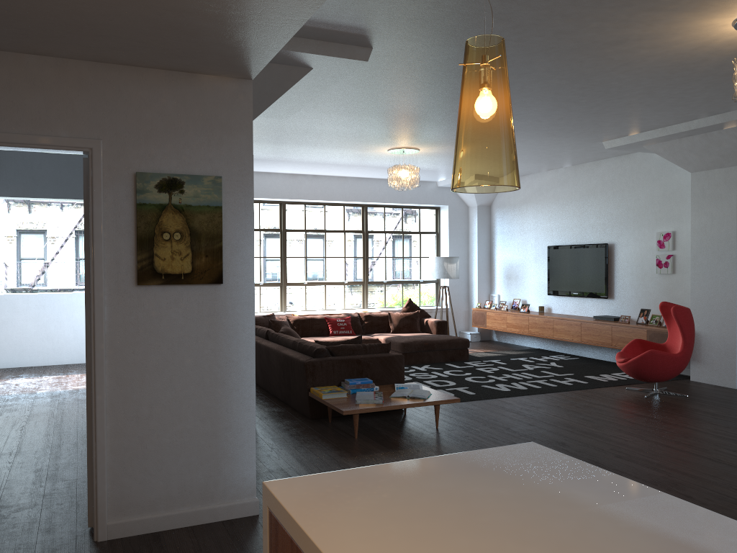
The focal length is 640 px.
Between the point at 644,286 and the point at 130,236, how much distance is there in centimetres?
745

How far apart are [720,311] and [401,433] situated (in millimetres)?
4428

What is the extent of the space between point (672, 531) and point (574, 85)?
4.85 m

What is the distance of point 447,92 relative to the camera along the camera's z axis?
576 cm

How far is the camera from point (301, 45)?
4373 mm

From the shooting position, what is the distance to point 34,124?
3.20m

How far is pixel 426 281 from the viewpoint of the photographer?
12.3 m

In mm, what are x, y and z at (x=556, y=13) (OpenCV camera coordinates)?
(1166, -1630, 3955)

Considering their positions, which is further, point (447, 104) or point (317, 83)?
point (447, 104)

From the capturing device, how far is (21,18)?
273 centimetres

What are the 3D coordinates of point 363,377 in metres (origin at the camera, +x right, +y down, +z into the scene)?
(-0.04, 0.97, 6.13)

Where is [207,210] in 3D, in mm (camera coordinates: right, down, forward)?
(-890, -364, 3529)

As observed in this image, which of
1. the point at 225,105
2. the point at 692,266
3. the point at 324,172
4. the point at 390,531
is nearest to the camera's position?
the point at 390,531

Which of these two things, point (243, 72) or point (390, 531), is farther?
point (243, 72)

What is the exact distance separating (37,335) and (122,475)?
6824 millimetres

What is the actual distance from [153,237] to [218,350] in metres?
0.72

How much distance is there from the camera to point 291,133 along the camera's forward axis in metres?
7.51

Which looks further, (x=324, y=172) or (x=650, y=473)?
(x=324, y=172)

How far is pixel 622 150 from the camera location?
8784 mm

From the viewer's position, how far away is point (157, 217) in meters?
3.42

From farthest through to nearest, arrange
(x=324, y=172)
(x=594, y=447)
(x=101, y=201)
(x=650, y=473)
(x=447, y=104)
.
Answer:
(x=324, y=172) → (x=447, y=104) → (x=594, y=447) → (x=650, y=473) → (x=101, y=201)

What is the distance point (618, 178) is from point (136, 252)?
769 cm

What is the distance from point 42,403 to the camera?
6722 millimetres
